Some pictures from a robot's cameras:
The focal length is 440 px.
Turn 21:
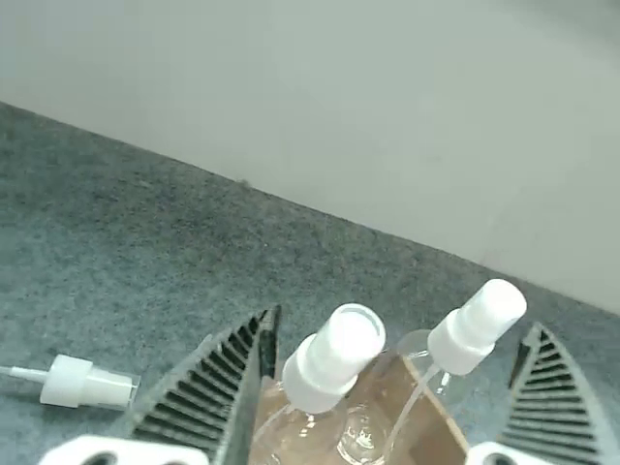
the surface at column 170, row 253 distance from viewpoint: 0.314 m
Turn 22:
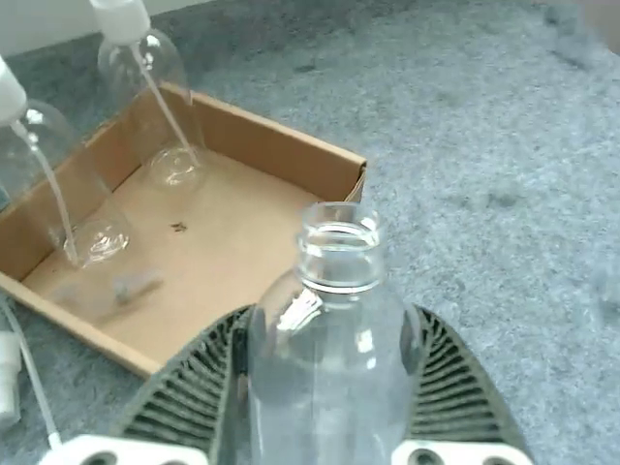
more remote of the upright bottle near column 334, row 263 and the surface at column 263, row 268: The surface at column 263, row 268
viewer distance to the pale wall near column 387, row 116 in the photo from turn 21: 0.335 m
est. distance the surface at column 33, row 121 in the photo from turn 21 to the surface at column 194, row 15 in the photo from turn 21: 0.169 m
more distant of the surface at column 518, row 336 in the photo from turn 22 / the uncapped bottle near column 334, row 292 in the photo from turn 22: The surface at column 518, row 336 in the photo from turn 22
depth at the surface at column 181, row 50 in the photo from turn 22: 0.385 m
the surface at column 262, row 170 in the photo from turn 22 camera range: 0.308 m
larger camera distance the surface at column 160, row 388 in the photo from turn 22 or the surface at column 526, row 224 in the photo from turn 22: The surface at column 526, row 224 in the photo from turn 22
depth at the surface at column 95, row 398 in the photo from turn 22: 0.220 m
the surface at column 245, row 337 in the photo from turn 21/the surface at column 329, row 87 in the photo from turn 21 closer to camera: The surface at column 245, row 337 in the photo from turn 21
